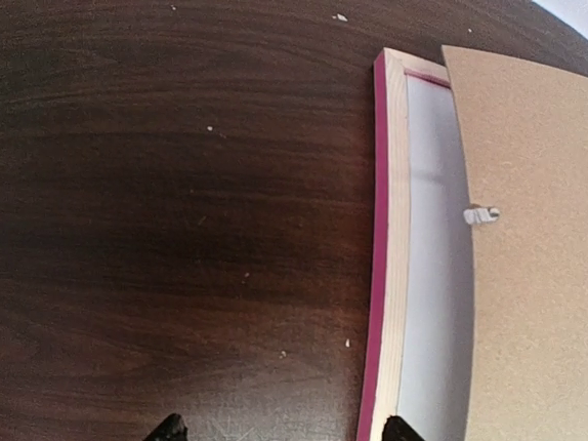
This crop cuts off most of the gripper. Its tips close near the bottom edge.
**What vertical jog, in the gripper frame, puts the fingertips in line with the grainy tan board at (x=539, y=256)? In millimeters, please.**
Shift 24 millimeters up.

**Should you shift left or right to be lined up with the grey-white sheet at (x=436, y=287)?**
That's right.

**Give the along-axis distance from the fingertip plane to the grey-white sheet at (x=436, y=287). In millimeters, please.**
I'd say 120 millimeters.

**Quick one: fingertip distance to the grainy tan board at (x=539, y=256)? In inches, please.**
I estimate 6 inches.

